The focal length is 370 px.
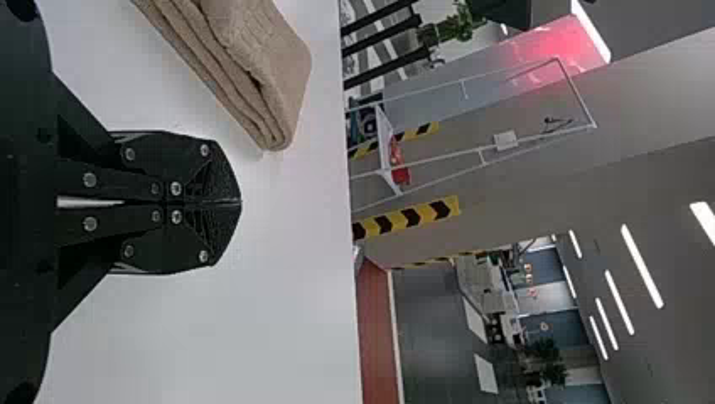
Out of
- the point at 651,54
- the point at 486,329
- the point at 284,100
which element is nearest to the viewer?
the point at 284,100

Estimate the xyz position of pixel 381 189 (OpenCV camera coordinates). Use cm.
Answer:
(12.8, -7.5, 249.0)

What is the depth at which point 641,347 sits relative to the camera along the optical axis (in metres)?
6.539

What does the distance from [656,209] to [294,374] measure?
2.838 meters

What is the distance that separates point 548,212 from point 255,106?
7.659ft

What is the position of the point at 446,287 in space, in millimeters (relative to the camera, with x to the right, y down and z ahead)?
(1239, 1297, 5465)

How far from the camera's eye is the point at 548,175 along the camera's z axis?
6.660 ft

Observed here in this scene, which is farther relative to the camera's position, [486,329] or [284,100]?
[486,329]

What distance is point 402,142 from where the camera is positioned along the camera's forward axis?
2616 millimetres

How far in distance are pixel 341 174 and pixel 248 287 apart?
0.311 metres

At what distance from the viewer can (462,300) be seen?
651.8 cm

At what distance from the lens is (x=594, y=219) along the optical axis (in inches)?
96.14

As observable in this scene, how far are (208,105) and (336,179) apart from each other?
26.2 centimetres

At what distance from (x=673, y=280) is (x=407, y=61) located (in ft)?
14.997

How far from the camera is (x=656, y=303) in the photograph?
5.140 metres

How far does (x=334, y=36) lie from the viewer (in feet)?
2.601

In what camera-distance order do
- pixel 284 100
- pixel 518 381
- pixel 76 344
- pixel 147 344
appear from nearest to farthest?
pixel 76 344
pixel 147 344
pixel 284 100
pixel 518 381

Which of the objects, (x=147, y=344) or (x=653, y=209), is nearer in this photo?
(x=147, y=344)

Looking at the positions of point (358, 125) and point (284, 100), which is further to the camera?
point (358, 125)

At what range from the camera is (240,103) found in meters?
0.390

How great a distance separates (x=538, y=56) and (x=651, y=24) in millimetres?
1941

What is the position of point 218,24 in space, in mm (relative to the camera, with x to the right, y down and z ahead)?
(-135, -164, 339)

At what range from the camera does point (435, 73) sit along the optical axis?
9.004ft
